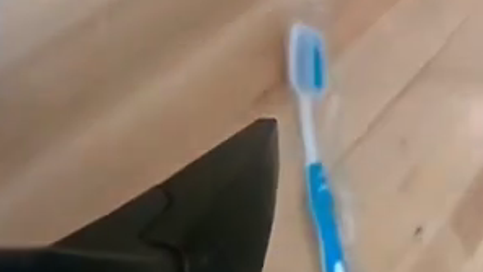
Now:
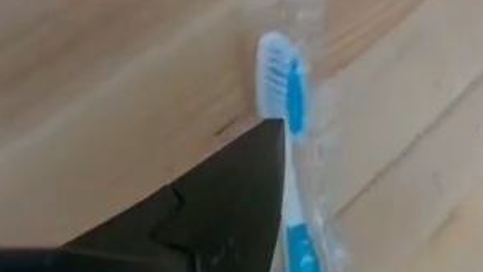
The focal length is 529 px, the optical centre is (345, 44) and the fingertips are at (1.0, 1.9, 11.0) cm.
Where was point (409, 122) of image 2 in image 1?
[381, 96]
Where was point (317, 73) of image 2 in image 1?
[328, 51]
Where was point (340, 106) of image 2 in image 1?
[341, 78]
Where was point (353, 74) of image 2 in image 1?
[348, 56]
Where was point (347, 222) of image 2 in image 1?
[345, 168]
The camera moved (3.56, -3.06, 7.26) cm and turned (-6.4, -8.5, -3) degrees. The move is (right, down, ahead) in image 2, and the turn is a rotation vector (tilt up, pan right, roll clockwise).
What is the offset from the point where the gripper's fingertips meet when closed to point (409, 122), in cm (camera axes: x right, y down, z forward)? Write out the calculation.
In image 1: (381, 96)
Lens distortion: small
Corrected for the turn = (381, 96) rotated by (6.4, 8.5, 3) degrees = (460, 41)
Shift in y = 41 - 122 = -81 px
Pixels from centre = 41 - 44 = -3 px
Depth = (focal length · move down - pixels from centre · move ahead) / shift = (529 · (-3.06) - (-3) · 7.26) / (-81) = (-1618.74 - (-21.78)) / (-81) = -1596.96 / (-81) = 19.7 cm
Right of the camera = (x - centre x) · depth / focal length = (409 - 345) · 19.7 / 529 = 2.4 cm
Down from the camera = (y - centre y) · depth / focal length = (122 - 44) · 19.7 / 529 = 2.9 cm
From the fingertips = (right, down, depth) - fingertips = (2.4, 2.9, 19.7) - (1.0, 1.9, 11.0) = (1.4, 1.0, 8.7) cm
Between the fingers? no
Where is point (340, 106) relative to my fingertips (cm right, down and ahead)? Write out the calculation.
In image 1: (341, 78)
Lens distortion: small
Corrected for the turn = (341, 78) rotated by (6.4, 8.5, 3) degrees = (420, 21)
Shift in y = 21 - 106 = -85 px
Pixels from centre = 21 - 44 = -23 px
Depth = (focal length · move down - pixels from centre · move ahead) / shift = (529 · (-3.06) - (-23) · 7.26) / (-85) = (-1618.74 - (-166.98)) / (-85) = -1451.76 / (-85) = 17.1 cm
Right of the camera = (x - centre x) · depth / focal length = (340 - 345) · 17.1 / 529 = -0.2 cm
Down from the camera = (y - centre y) · depth / focal length = (106 - 44) · 17.1 / 529 = 2.0 cm
From the fingertips = (right, down, depth) - fingertips = (-0.2, 2.0, 17.1) - (1.0, 1.9, 11.0) = (-1.2, 0.1, 6.1) cm
Between the fingers? no
